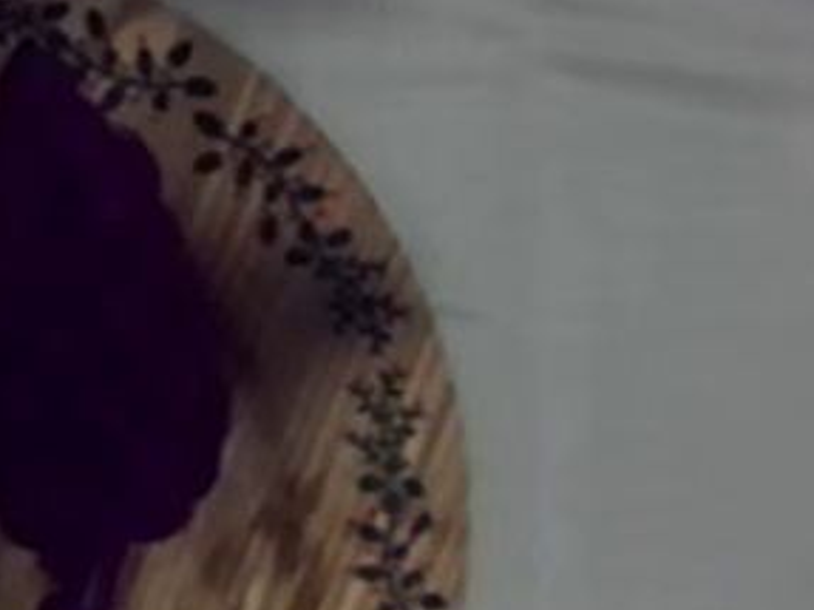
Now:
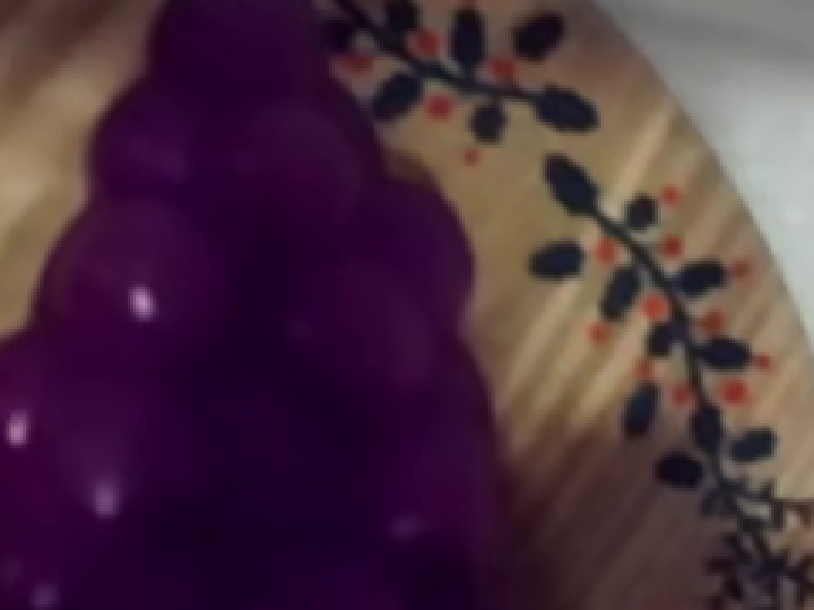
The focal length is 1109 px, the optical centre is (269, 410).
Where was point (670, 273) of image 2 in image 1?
[270, 158]
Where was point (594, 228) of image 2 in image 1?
[224, 142]
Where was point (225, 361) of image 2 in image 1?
[53, 221]
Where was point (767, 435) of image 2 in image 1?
[345, 232]
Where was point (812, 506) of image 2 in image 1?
[383, 265]
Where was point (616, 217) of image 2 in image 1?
[235, 134]
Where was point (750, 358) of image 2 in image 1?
[324, 193]
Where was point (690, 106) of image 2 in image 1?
[268, 70]
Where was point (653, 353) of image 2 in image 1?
[269, 199]
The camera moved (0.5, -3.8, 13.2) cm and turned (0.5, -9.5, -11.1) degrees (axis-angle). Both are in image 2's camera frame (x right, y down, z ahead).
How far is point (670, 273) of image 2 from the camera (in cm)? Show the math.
Same point in image 1: (270, 158)
Lens distortion: too large to triangulate
Depth by eye ≈ 13.5 cm
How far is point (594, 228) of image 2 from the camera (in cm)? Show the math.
Same point in image 1: (224, 142)
Lens distortion: too large to triangulate
Depth by eye ≈ 13.4 cm
